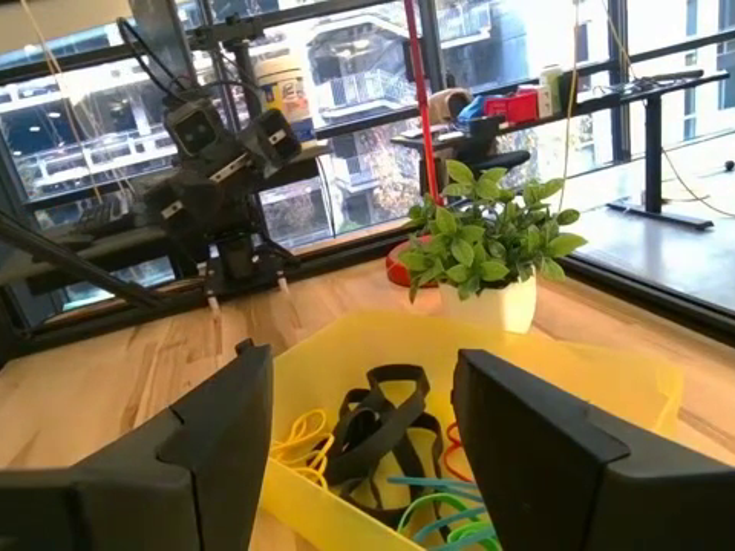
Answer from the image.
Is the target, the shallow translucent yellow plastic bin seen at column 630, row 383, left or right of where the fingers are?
Right.
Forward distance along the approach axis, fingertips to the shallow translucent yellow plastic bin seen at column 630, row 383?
180 mm.
